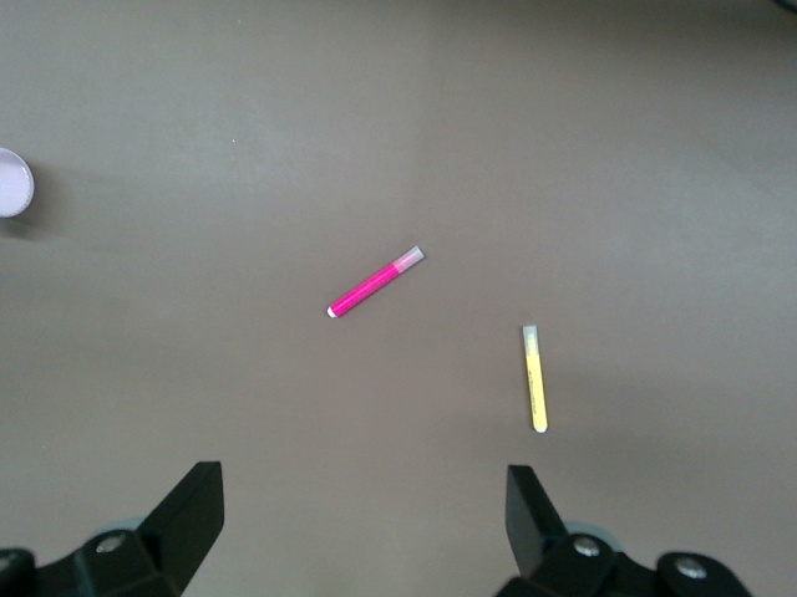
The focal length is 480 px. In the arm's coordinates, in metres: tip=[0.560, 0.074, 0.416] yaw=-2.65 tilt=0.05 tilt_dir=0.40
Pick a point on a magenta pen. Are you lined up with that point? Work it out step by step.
Magenta pen: at (414, 255)
Going straight down, the gripper lands at: (408, 310)
Gap right in the image ≈ 0.008 m
Gap up in the image ≈ 0.066 m
Image right, in the arm's axes = (cos(yaw), sin(yaw)) = (cos(-2.65), sin(-2.65)) = (-0.882, -0.472)
Image up, in the arm's axes = (-sin(yaw), cos(yaw)) = (0.472, -0.882)
Move = gap right × image right + gap up × image up = 0.008 × (-0.882, -0.472) + 0.066 × (0.472, -0.882) = (0.024, -0.062) m
New position = tip + move = (0.560, 0.074) + (0.024, -0.062) = (0.584, 0.012) m
Length of the move = √(0.024² + (-0.062)²) = 0.066 m
Lined up (within 0.02 m)? 0.066 ≥ 0.02, so no
